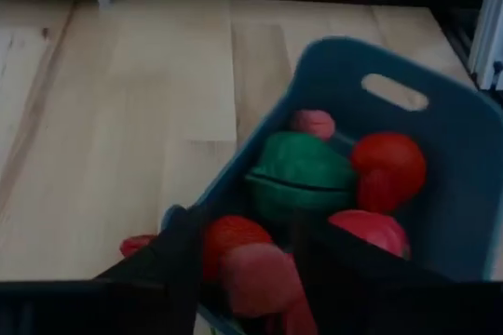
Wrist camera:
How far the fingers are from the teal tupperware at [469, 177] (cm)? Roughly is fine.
11 cm

